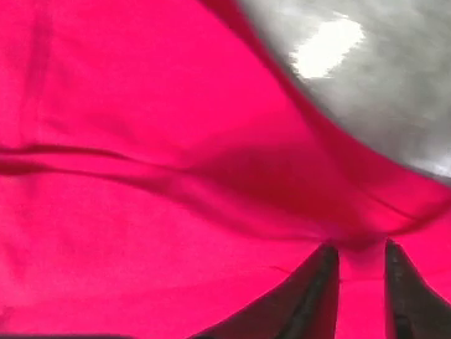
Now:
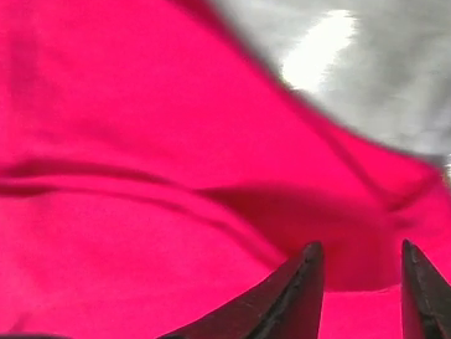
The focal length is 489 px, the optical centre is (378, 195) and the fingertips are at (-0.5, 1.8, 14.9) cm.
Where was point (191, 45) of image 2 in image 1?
[214, 46]
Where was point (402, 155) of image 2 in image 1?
[423, 177]
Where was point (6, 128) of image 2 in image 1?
[17, 113]
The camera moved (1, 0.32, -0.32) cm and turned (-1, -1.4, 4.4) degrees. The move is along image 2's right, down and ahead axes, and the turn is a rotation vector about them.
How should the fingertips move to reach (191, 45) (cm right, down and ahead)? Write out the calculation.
Same point in image 1: (214, 46)
Lens distortion: small
With the camera's turn undone = (214, 46) rotated by (1, 1.4, -4.4) degrees = (215, 50)
Shift in x = 215 - 191 = 24 px
Pixels from centre = 215 - 378 = -163 px
Depth = (focal length × move right - pixels from centre × move ahead) / shift = (489 × 1 - (-163) × (-0.32)) / 24 = (489 - 52.16) / 24 = 436.84 / 24 = 18.2 cm
Right of the camera = (x - centre x) × depth / focal length = (191 - 378) × 18.2 / 489 = -7.0 cm
Down from the camera = (y - centre y) × depth / focal length = (45 - 195) × 18.2 / 489 = -5.6 cm
Offset = (right, down, depth) - fingertips = (-7.0, -5.6, 18.2) - (-0.5, 1.8, 14.9) = (-6.5, -7.4, 3.3) cm
Between the fingers? no
